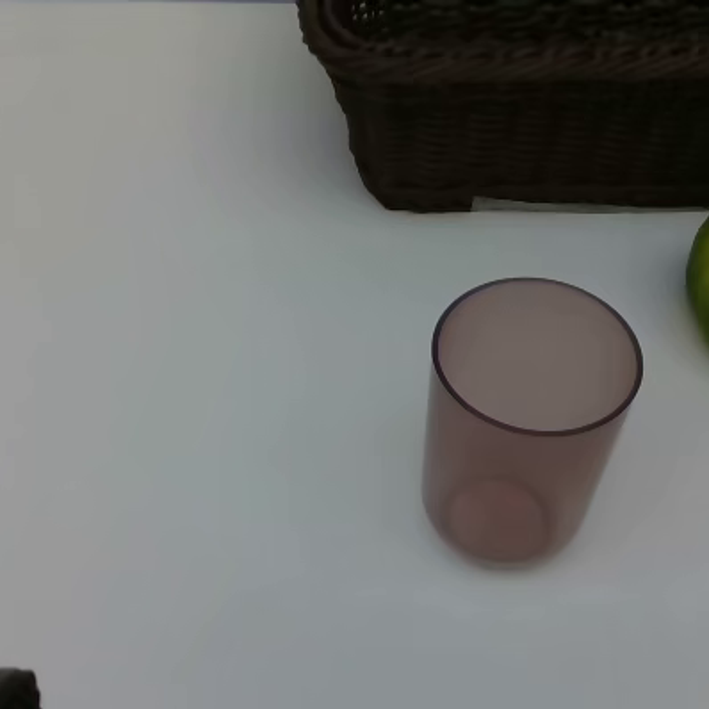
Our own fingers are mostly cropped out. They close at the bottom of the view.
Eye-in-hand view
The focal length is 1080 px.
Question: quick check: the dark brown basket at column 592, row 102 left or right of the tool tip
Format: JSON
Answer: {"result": "right"}

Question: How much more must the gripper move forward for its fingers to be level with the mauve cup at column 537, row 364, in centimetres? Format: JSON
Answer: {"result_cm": 24.5}

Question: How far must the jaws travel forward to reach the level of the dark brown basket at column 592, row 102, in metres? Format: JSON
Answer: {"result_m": 0.377}

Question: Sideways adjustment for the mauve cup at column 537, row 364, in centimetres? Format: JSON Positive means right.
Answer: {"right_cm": 5.7}

